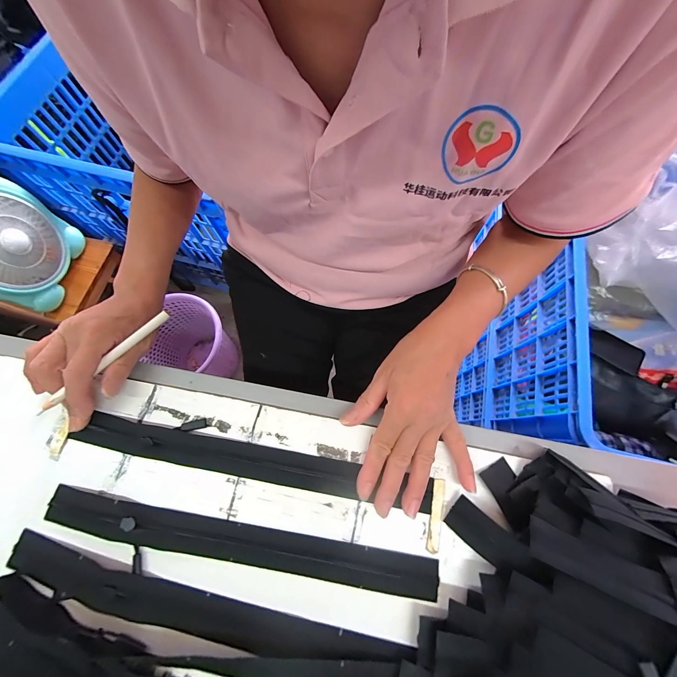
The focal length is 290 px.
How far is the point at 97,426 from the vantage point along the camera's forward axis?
0.287 metres

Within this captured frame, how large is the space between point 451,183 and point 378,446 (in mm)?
221

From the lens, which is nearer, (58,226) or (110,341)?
(110,341)

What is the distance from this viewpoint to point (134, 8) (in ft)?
0.504

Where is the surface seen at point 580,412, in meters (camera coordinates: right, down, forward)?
(0.360, 0.110, 0.428)

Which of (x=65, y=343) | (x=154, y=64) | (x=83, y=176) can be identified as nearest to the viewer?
(x=154, y=64)

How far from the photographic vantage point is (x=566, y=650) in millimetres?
187

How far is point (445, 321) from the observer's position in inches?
11.04

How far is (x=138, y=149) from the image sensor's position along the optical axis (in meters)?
0.277

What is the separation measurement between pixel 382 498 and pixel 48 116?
46.58 inches

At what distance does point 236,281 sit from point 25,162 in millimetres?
666

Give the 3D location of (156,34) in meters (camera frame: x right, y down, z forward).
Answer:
(-0.103, -0.172, 0.163)

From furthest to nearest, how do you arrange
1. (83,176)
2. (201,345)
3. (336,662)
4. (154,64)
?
(201,345) → (83,176) → (336,662) → (154,64)

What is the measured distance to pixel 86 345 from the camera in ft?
0.872

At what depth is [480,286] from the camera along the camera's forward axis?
29.8 centimetres

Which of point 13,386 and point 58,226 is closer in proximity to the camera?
point 13,386

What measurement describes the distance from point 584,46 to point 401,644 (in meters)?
0.400

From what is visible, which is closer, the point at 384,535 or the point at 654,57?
the point at 654,57

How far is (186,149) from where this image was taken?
21.9cm

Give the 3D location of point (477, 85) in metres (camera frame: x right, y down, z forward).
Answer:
(0.080, -0.145, 0.165)

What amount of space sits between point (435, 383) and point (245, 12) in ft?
0.868

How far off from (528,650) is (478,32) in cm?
37.3

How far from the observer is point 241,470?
275 mm
